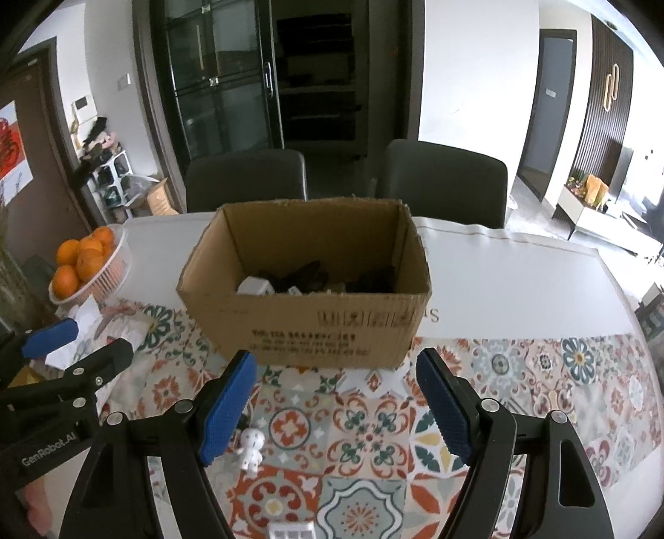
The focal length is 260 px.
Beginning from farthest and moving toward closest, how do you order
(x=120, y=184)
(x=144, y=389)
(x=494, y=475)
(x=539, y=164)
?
(x=539, y=164) > (x=120, y=184) > (x=144, y=389) > (x=494, y=475)

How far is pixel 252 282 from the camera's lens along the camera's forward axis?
1.155 feet

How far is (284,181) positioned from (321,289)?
32.6 centimetres

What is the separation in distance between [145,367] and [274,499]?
27.0cm

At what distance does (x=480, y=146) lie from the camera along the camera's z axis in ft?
3.581

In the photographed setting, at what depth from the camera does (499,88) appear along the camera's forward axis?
84.4 centimetres

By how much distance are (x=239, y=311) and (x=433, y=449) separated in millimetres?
257

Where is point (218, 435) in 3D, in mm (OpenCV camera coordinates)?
(-37, 54, 68)

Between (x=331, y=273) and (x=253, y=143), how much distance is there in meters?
1.326

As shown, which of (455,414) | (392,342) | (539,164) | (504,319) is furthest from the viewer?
(539,164)

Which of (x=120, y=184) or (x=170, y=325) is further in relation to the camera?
(x=120, y=184)

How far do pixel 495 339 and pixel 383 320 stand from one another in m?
0.230

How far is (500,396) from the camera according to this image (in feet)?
0.856

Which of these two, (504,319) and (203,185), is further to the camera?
(203,185)

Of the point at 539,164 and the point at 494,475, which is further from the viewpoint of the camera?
the point at 539,164

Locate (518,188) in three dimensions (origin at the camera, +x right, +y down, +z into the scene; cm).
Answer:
(212.0, -96.6, 236.1)

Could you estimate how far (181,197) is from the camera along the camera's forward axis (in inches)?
62.63

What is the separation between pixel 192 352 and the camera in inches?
13.05

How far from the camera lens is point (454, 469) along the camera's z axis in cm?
20.6

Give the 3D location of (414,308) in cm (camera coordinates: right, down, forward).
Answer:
(6.8, 3.2, 20.8)

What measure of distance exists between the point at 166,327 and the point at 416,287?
0.379m

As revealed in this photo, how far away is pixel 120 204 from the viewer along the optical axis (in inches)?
52.55

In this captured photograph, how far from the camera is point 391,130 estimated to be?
1.320m
